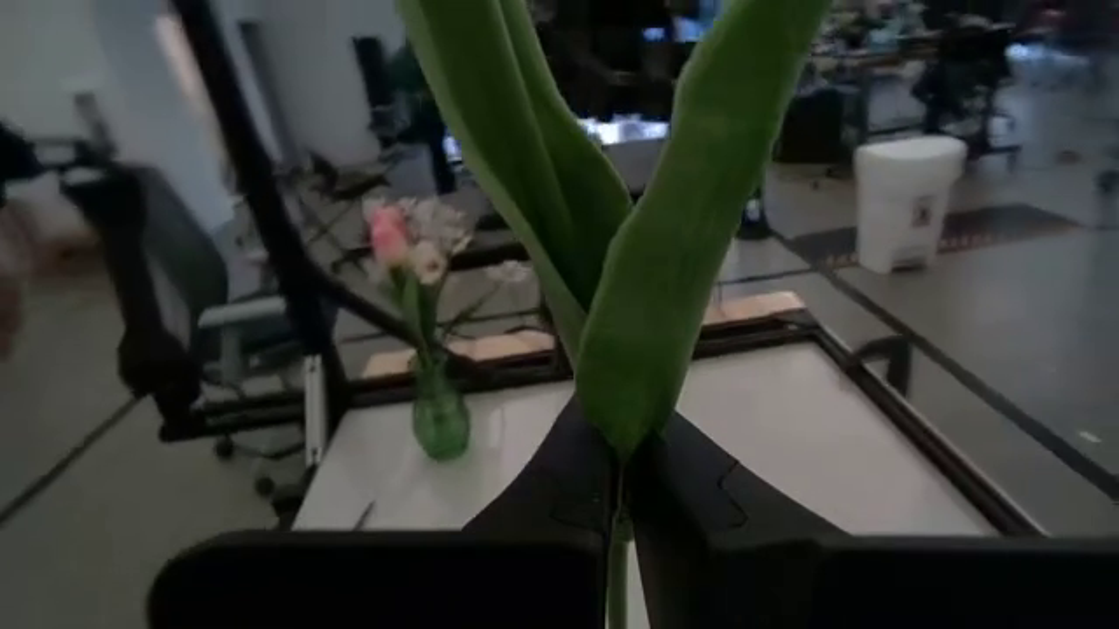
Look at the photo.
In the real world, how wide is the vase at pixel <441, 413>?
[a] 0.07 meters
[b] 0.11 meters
a
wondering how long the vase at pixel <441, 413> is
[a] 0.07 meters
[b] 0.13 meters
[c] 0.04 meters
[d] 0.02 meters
b
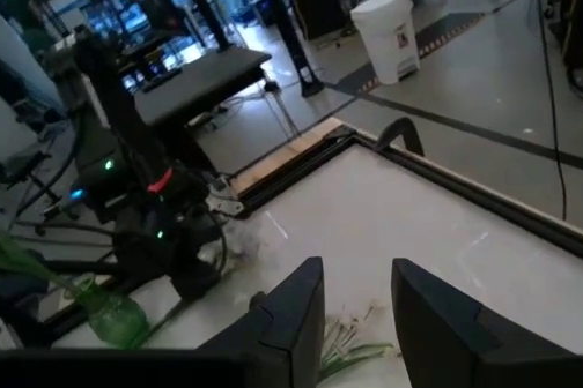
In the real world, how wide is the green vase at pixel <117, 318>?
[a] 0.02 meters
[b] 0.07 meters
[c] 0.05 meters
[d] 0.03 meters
b
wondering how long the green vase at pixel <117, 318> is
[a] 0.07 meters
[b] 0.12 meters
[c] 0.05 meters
b
